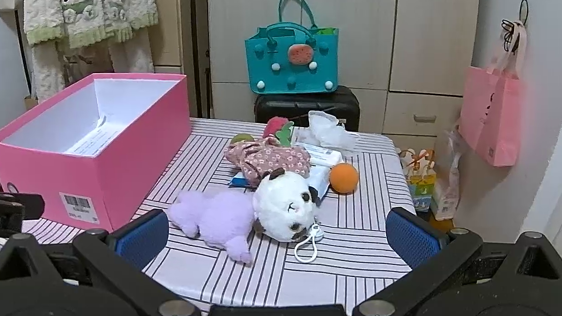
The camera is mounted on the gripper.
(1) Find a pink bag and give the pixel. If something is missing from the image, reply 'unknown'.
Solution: (492,116)
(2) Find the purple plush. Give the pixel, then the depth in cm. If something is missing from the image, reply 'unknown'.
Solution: (218,220), 34.9 cm
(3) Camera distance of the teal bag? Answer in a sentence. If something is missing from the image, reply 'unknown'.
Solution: The range from the camera to the teal bag is 108.9 cm.
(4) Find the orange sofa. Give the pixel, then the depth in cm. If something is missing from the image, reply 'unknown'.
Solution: unknown
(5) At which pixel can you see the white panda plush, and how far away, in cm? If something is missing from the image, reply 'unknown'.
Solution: (286,207), 33.5 cm
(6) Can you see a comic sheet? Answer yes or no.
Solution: no
